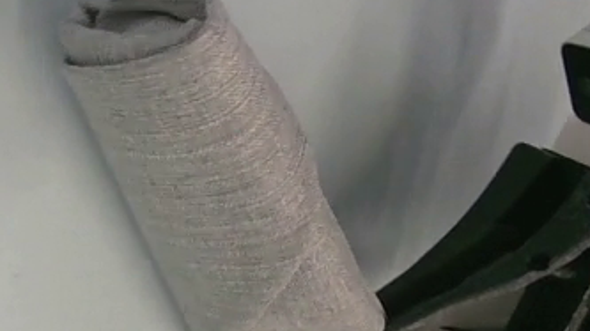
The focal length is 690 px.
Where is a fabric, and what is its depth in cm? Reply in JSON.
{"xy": [195, 128], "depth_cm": 20.0}
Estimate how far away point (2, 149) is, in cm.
21.3
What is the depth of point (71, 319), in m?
0.250
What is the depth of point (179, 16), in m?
0.190
